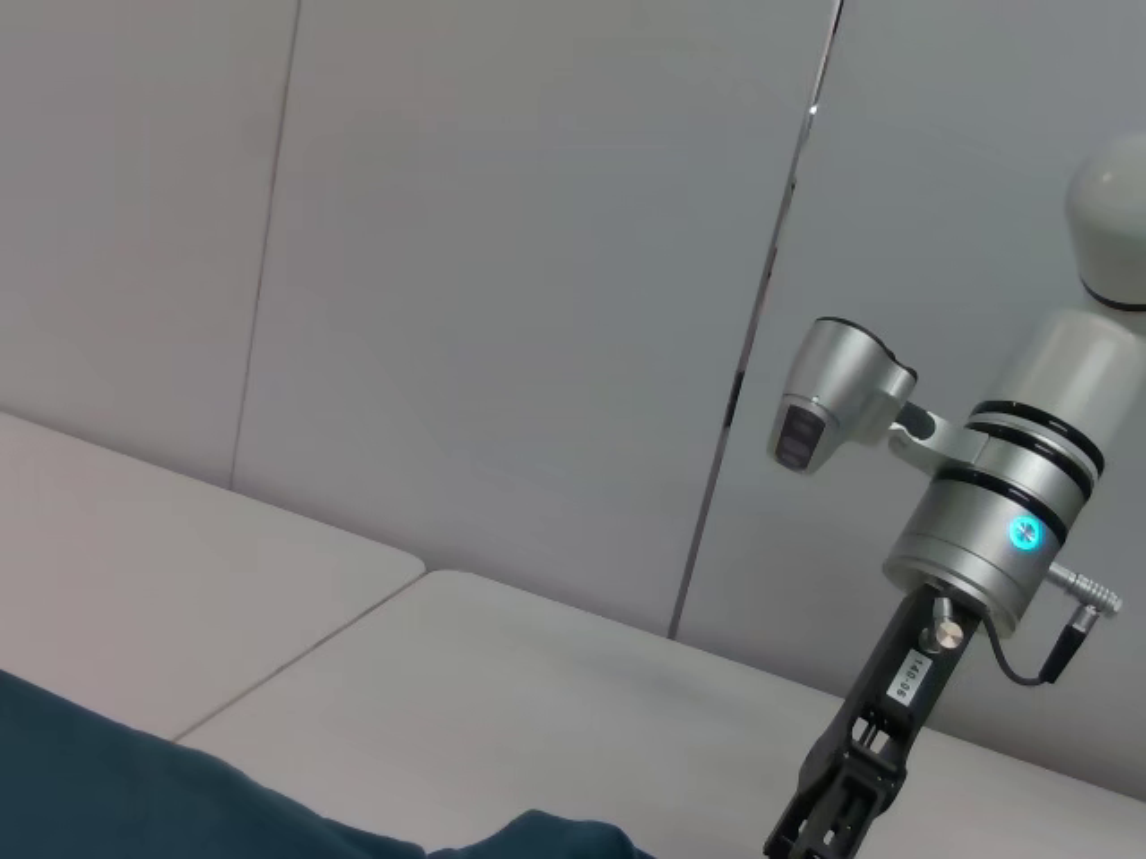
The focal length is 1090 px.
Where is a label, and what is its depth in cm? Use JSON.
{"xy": [914, 670], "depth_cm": 44.3}
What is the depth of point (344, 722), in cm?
60.3
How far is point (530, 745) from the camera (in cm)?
61.9
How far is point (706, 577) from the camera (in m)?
0.811
